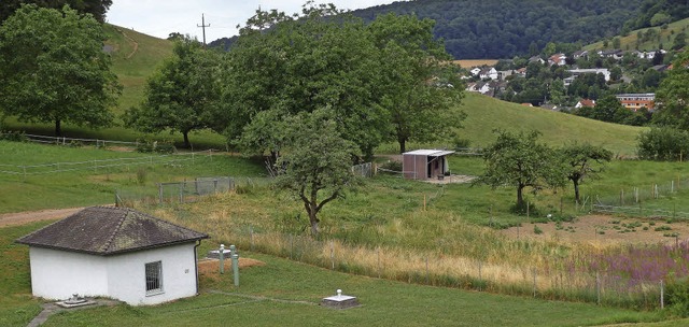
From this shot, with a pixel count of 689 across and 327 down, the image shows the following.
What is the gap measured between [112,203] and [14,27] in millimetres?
30451

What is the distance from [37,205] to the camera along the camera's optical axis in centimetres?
4688

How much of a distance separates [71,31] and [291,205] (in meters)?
31.9

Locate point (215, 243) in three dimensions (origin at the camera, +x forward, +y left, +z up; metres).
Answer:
(39.38, 5.56, -3.46)

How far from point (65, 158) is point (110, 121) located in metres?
9.74

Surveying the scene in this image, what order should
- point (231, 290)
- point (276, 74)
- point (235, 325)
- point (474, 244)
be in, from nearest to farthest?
point (235, 325), point (231, 290), point (474, 244), point (276, 74)

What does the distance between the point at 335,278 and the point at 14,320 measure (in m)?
11.9

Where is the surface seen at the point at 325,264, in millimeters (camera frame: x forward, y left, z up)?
(35781, 740, -3952)

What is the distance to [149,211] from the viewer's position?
44312 millimetres

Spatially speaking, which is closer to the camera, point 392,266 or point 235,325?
point 235,325

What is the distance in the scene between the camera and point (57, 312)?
27469 millimetres

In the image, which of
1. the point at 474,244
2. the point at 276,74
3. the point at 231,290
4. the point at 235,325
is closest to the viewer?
the point at 235,325

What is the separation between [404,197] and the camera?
2210 inches

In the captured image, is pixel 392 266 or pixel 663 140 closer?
pixel 392 266

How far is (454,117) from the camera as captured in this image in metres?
78.0

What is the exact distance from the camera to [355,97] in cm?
6462

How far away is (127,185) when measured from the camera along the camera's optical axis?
179 ft

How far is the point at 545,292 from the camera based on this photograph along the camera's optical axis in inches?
1174

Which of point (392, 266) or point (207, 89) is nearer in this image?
point (392, 266)

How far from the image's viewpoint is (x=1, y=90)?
71.6 m

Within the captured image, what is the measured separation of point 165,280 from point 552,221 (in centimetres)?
2540

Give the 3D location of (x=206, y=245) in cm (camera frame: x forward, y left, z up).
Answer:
(3909, 593, -353)

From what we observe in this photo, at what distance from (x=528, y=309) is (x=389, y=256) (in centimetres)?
811
